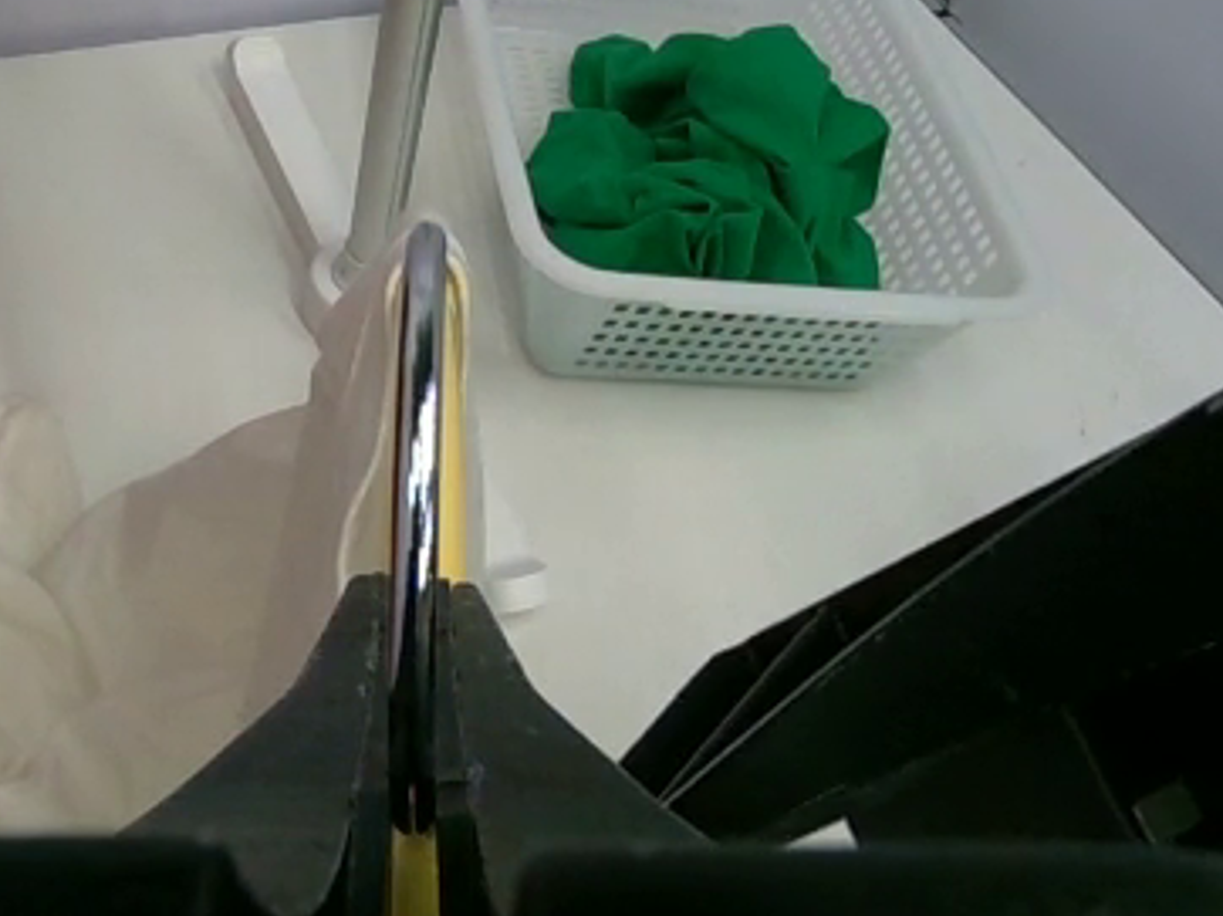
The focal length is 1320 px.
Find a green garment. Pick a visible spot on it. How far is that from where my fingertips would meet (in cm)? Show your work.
Where the fingertips would meet: at (427, 616), depth ≈ 14.9 cm
Green garment: at (704, 153), depth ≈ 64.0 cm
Ahead = object depth − fingertip depth = 64.0 − 14.9 = 49.1 cm
Right of the fingertips ≈ 12.8 cm
Down from the fingertips ≈ -16.1 cm
Straight-line distance = √(ahead² + right² + down²) = √(49.1² + 12.8² + (-16.1)²) = 53.2 cm
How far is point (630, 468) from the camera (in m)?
0.626
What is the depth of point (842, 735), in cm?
14.8
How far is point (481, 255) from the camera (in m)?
0.692
